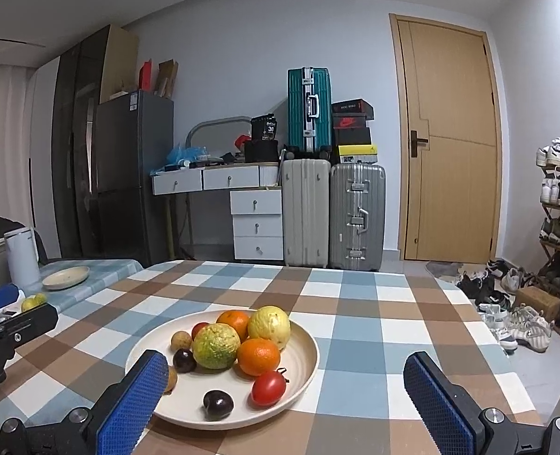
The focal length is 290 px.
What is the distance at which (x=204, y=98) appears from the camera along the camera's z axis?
232.3 cm

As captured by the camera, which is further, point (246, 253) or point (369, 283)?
point (246, 253)

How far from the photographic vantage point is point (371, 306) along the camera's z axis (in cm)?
41.5

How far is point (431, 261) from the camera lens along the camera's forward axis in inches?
86.35

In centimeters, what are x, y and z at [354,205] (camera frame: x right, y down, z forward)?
(46.0, -14.3, 173.6)

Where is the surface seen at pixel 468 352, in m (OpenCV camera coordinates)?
(0.231, 0.142, 0.268)

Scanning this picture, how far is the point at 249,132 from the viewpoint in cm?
223.4

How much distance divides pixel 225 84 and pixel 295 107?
88.5cm

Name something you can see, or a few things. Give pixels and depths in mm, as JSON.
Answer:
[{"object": "cream plate", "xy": [305, 349], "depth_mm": 282}]

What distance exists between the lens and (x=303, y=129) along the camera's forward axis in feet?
5.868

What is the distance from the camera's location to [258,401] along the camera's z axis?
0.672 feet

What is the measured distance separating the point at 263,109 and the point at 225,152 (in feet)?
1.586

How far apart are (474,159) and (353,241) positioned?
1.381 m

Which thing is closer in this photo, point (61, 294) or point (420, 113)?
point (61, 294)

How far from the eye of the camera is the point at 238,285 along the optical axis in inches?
20.72

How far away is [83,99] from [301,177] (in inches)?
88.04

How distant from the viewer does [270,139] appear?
1867mm

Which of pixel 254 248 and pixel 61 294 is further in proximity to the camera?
pixel 254 248
